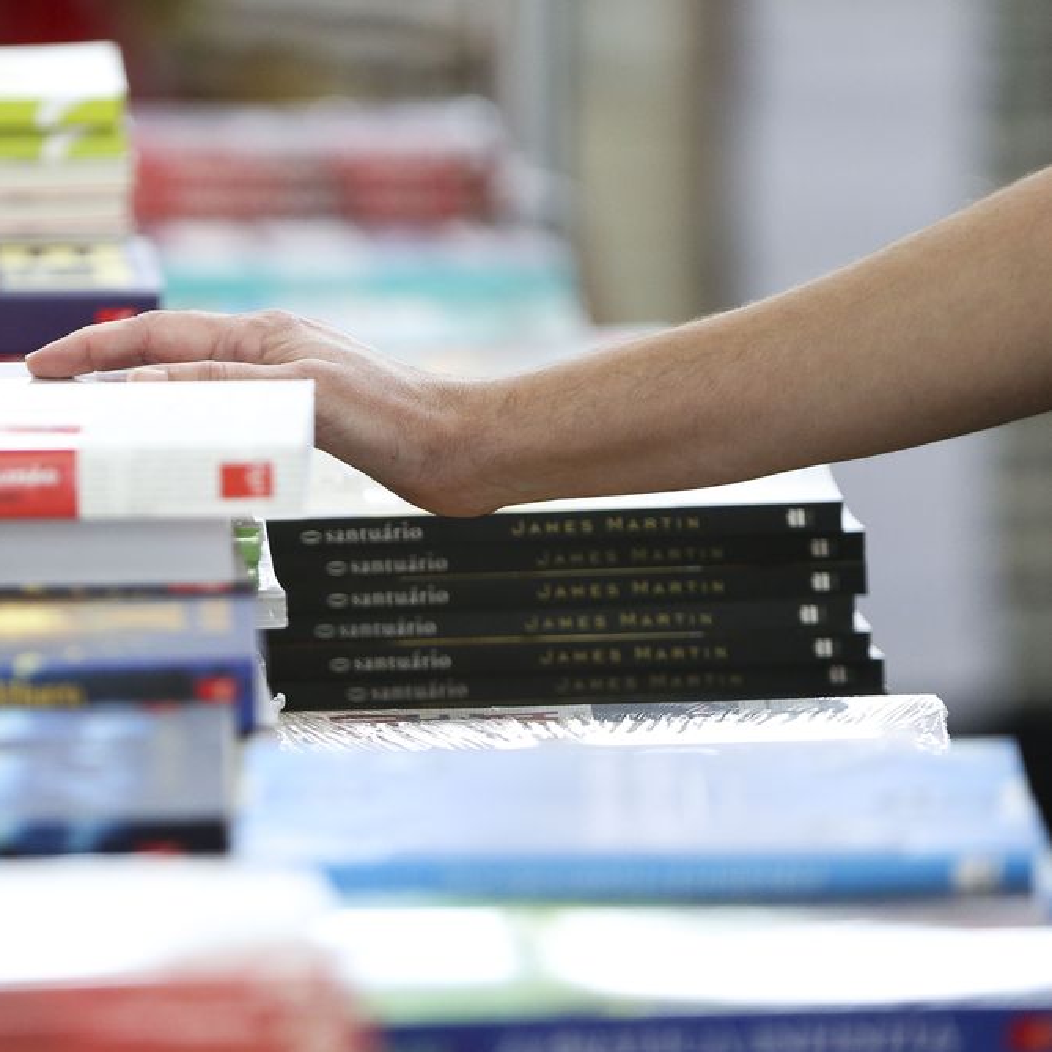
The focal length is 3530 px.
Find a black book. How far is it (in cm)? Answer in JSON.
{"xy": [590, 687], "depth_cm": 126.3}
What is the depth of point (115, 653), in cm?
102.6
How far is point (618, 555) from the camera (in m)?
1.269
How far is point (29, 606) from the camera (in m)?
1.065
